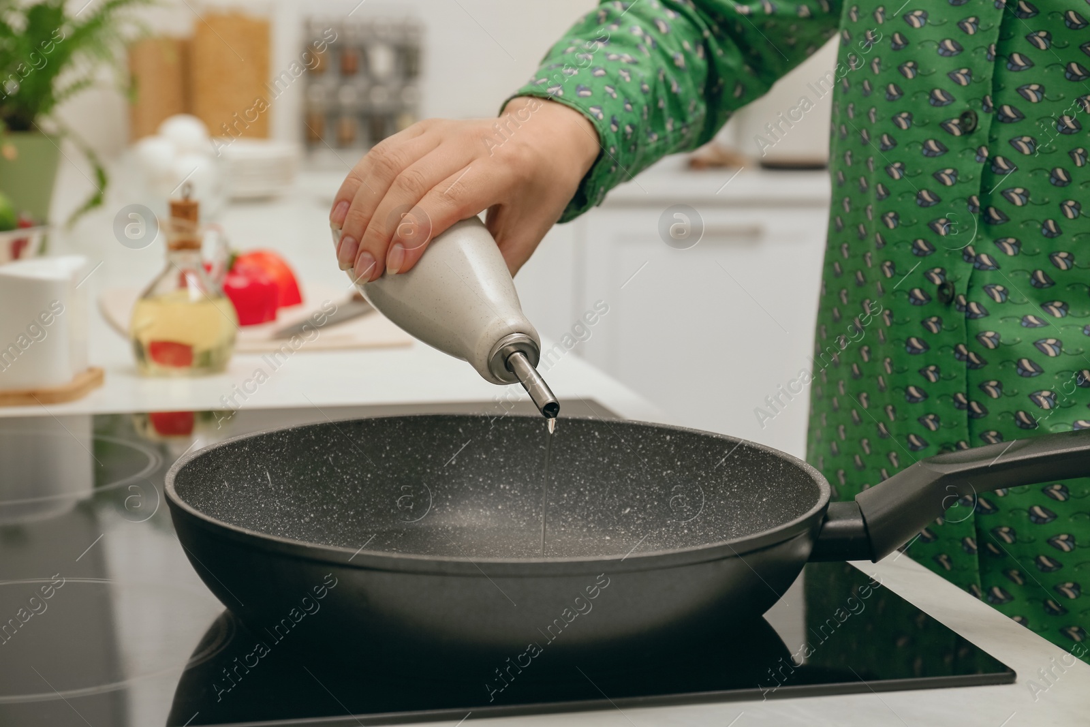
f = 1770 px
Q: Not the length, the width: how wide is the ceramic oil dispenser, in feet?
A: 0.2
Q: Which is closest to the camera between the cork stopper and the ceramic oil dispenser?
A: ceramic oil dispenser
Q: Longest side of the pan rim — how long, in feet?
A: 1.0
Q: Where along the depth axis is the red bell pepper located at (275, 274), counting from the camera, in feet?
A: 5.0
